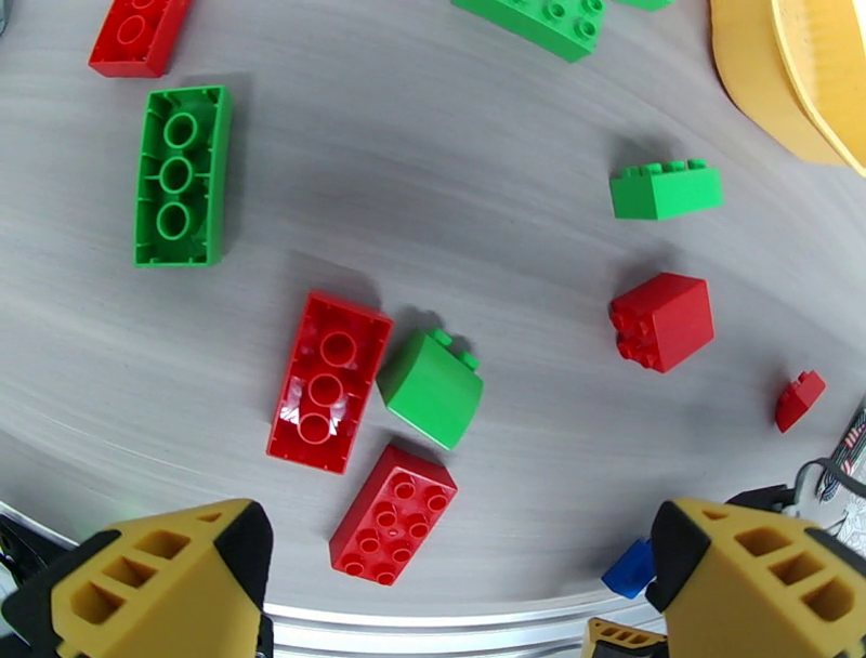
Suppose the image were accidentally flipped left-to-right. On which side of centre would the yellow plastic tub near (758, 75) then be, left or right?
left
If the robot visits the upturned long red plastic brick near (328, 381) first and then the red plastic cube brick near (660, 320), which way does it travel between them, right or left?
right
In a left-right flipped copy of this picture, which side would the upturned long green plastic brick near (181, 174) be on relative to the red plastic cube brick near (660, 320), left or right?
right
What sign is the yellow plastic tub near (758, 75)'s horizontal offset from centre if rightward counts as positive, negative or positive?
positive
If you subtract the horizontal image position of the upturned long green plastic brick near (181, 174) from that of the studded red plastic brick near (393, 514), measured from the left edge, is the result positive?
yes
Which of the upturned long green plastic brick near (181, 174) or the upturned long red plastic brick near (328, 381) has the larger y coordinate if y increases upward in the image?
the upturned long green plastic brick
